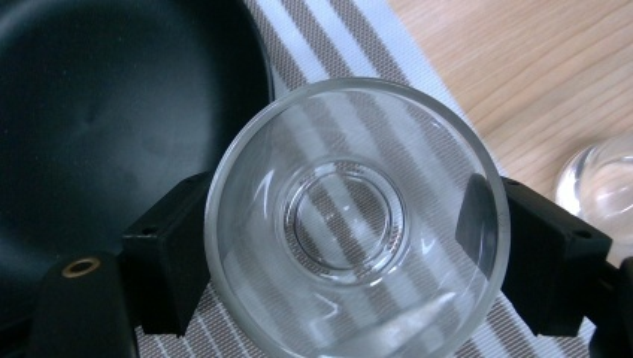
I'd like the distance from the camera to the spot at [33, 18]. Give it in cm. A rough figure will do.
It's about 18 cm away.
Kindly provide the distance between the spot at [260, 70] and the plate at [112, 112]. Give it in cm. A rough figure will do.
It's about 9 cm.
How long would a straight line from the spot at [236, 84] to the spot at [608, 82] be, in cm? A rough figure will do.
My estimate is 19 cm.
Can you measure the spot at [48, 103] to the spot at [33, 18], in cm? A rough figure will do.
5 cm or so.
